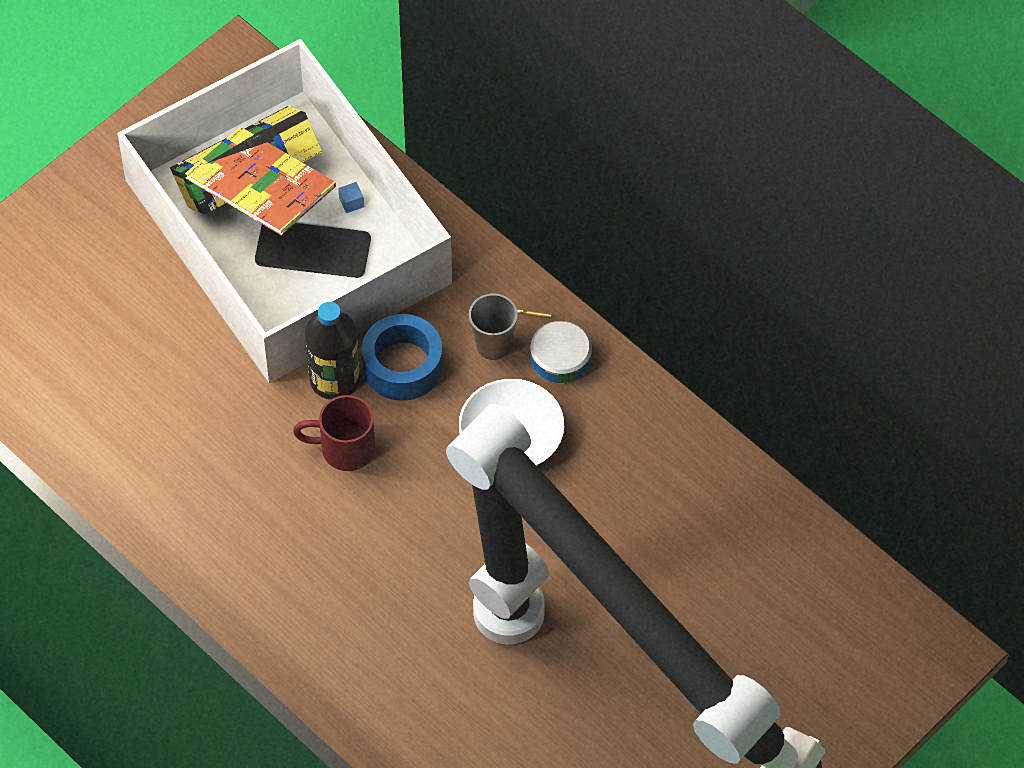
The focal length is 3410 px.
| the can @ column 561, row 352 distance from the block @ column 351, row 197 | 0.39 m. |
| the spot at column 619, row 560 vs the cup @ column 493, row 325 farther | The cup @ column 493, row 325. |
| the block @ column 351, row 197 z distance from camera | 4.83 m. |
| Euclidean distance the spot at column 573, row 517 to the cup @ column 493, row 325 | 0.66 m. |
| camera-to-spot at column 545, row 568 distance | 4.44 m. |
